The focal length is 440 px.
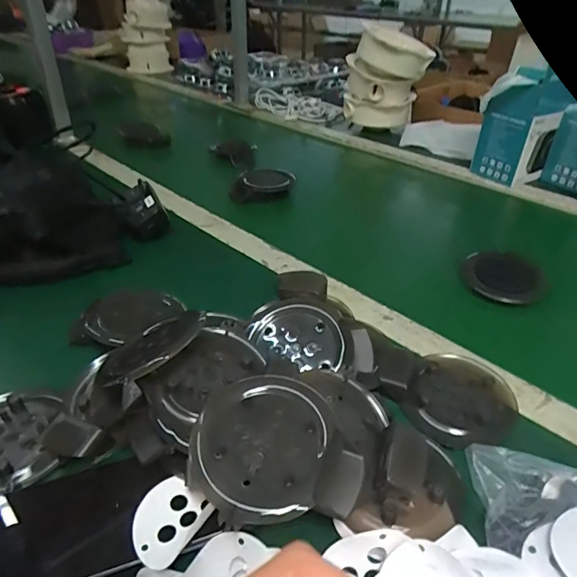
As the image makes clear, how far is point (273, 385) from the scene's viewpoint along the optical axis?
0.29 meters

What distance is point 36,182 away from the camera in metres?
0.48

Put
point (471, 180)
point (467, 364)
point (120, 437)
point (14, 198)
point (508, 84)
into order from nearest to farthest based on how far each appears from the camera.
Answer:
point (120, 437)
point (467, 364)
point (14, 198)
point (508, 84)
point (471, 180)

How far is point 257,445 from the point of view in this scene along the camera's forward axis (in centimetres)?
26.5

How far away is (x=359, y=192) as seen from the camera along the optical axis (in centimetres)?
95.4

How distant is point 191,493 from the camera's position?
275 mm

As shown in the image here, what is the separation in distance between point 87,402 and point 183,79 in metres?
1.17

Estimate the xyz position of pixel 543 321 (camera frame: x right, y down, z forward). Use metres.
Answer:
(0.421, 0.054, 0.728)

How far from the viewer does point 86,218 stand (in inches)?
20.04

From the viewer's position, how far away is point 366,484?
0.935 ft

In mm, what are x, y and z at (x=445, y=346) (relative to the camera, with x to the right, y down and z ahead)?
(144, 54, 407)

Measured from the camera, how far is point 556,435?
0.33 meters

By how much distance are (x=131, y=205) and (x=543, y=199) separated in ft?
1.98

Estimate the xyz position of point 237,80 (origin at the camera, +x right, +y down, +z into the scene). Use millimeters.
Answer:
(-122, -496, 1058)

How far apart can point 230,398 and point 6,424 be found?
172 mm

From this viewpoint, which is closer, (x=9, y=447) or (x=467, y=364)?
(x=9, y=447)

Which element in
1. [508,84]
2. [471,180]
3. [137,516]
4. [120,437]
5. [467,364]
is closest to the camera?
[137,516]

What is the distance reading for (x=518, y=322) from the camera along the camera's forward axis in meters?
0.76

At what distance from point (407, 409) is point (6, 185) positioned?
476 mm

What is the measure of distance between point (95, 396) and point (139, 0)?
110.3 cm

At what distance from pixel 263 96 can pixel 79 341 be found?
2.807 ft

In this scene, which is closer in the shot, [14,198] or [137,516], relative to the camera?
[137,516]
